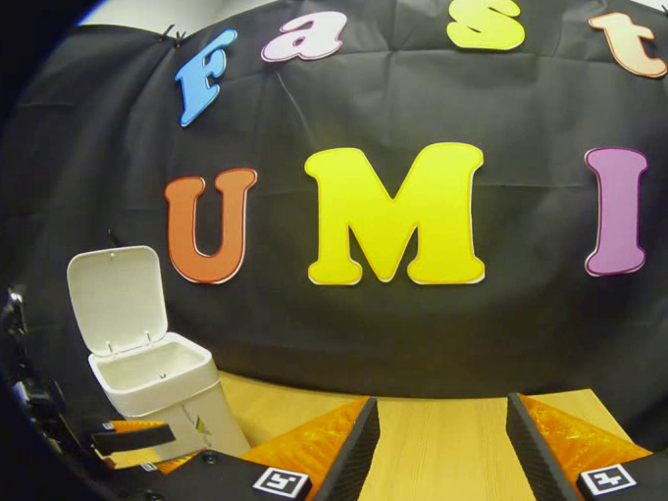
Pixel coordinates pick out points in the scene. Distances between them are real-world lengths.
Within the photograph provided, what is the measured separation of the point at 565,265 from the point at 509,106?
403 mm

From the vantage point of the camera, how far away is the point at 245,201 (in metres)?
0.711

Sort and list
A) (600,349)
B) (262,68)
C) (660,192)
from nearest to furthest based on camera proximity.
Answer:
(660,192) < (600,349) < (262,68)

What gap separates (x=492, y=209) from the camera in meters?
0.539

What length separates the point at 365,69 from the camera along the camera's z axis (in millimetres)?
620

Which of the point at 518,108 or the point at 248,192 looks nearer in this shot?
the point at 518,108

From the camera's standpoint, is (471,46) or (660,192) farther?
(471,46)

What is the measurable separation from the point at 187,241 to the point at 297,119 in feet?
1.409

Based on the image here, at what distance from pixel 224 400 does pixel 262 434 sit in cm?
23.1

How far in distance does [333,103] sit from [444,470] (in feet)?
2.909

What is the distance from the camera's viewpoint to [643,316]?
1.423ft

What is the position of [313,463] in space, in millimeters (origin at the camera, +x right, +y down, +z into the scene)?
(-16, 83, 87)

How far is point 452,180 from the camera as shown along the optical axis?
1.837 ft

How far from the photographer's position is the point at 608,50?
1.308ft

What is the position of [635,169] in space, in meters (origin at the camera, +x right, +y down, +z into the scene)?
(0.605, -0.216, 0.407)

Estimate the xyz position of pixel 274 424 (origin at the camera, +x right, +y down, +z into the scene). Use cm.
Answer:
(-17.8, 44.0, 62.1)

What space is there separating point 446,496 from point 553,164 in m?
0.750

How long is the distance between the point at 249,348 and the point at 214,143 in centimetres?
57.7

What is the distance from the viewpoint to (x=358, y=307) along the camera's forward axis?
64.7cm

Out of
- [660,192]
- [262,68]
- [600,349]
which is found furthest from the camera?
[262,68]

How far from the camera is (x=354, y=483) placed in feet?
0.288

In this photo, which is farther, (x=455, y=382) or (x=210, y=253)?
(x=210, y=253)

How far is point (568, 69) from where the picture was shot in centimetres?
45.6
